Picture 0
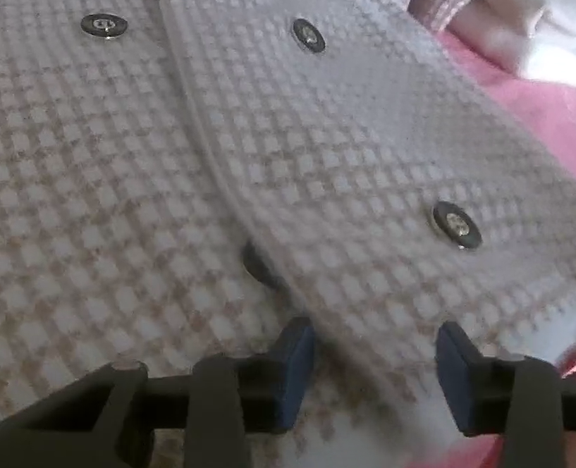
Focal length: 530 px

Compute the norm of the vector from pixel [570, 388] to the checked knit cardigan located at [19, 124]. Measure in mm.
209 millimeters
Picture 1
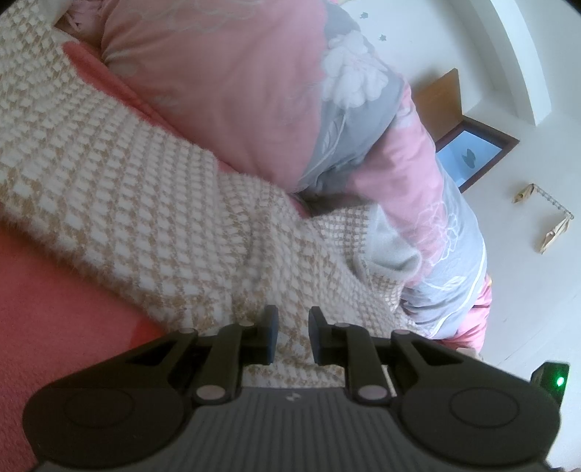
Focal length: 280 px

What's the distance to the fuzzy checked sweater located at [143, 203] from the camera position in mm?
140 millimeters
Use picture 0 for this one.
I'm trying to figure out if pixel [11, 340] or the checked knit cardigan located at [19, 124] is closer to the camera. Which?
pixel [11, 340]
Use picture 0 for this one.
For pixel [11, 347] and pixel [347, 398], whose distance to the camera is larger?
pixel [347, 398]
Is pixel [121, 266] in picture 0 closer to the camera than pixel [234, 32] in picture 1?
yes
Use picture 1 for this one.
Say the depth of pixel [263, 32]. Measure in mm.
215 millimeters
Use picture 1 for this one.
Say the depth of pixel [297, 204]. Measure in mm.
403 millimeters
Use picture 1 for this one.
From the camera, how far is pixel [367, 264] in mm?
401 millimeters
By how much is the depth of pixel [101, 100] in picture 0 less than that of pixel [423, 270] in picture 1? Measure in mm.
209 millimeters
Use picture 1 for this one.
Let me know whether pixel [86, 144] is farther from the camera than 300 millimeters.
no
